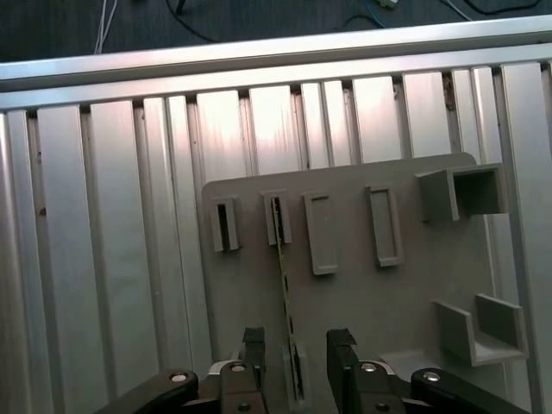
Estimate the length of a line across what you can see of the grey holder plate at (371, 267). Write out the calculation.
Physical size ≈ 21.2 cm
Edges: (208, 302), (490, 273)
Size in the image = sqrt((490 - 208)^2 + (302 - 273)^2) = 283 px
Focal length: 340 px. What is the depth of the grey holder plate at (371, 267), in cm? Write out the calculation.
Distance = focal length * physical size / size in the image = 340 * 21.2 / 283 = 25.5 cm
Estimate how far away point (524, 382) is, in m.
0.259
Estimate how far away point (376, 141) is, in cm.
26.1
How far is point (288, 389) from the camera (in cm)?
22.6
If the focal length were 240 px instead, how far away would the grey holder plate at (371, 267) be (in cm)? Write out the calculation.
Distance = focal length * physical size / size in the image = 240 * 21.2 / 283 = 18.0 cm
